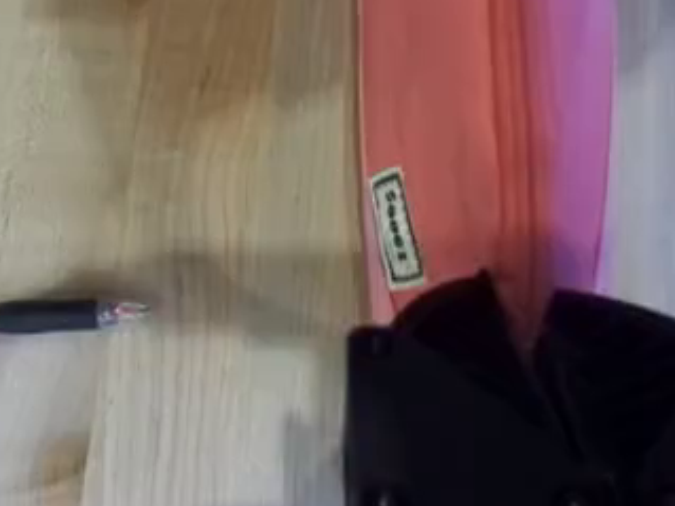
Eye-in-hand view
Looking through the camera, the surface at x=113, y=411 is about 0.268 m away.
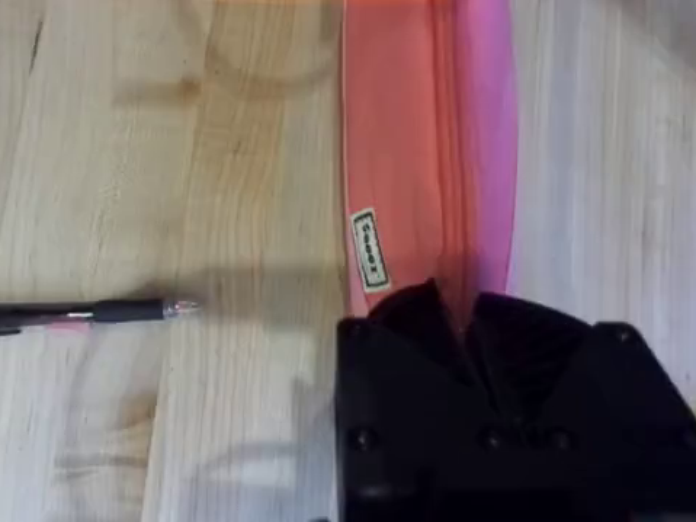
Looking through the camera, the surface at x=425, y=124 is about 0.206 m away.
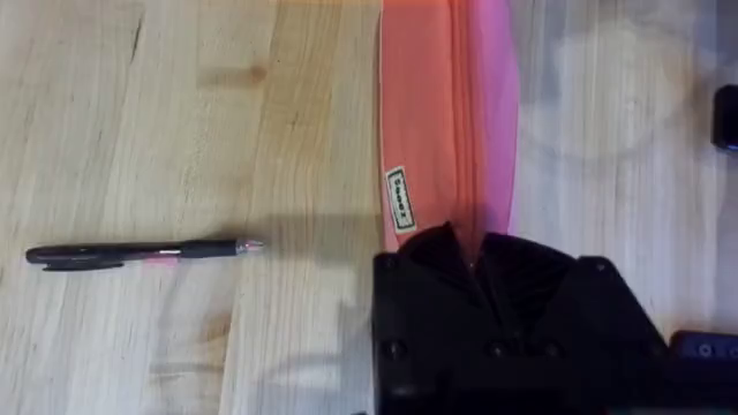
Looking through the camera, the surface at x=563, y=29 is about 0.306 m away.
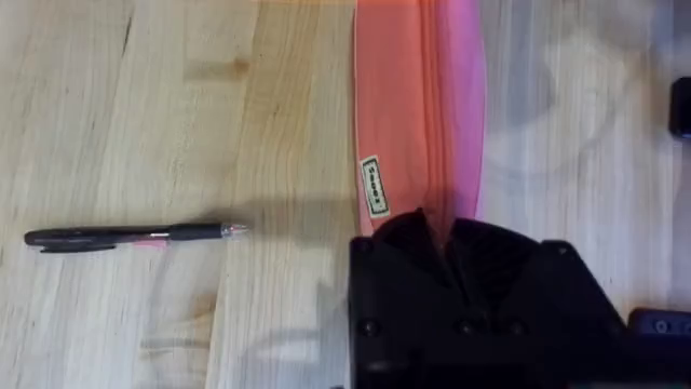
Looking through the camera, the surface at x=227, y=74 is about 0.287 m away.
